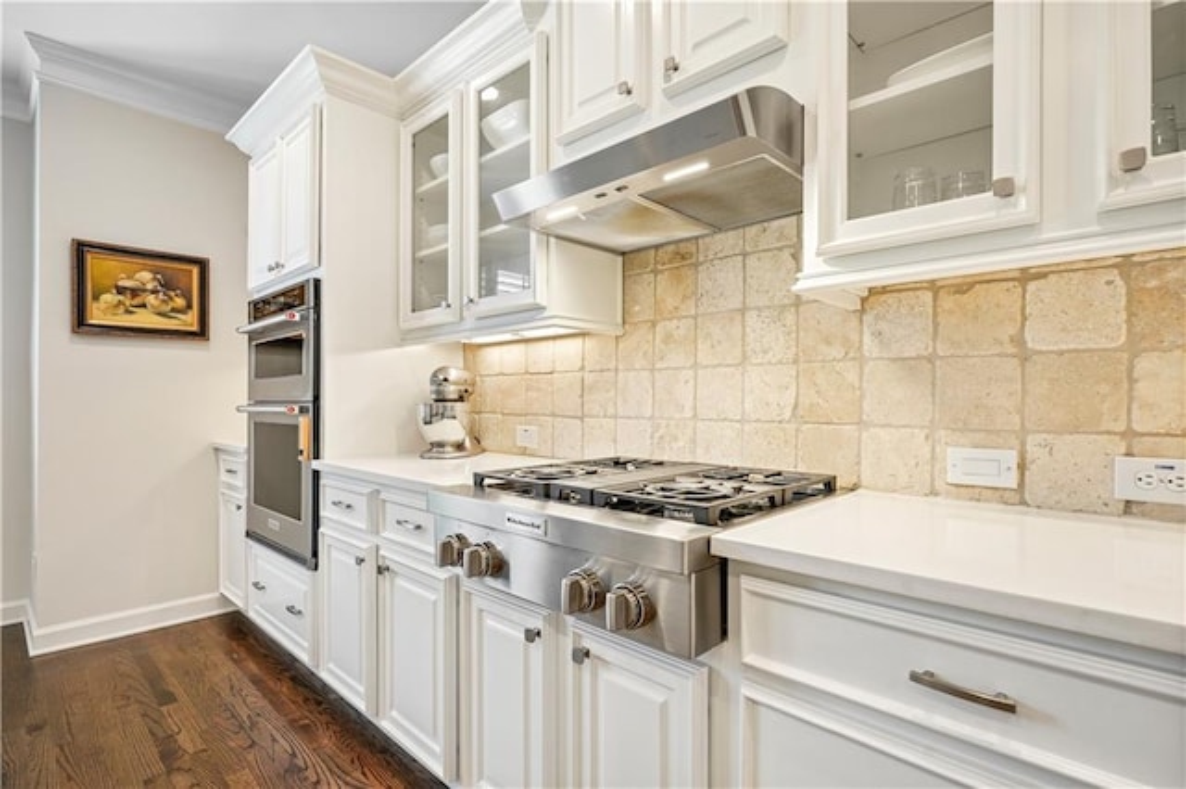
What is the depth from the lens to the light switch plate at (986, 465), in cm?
129.5
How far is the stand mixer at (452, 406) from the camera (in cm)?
232.4
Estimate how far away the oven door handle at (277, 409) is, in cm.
238.9
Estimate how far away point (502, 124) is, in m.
1.994
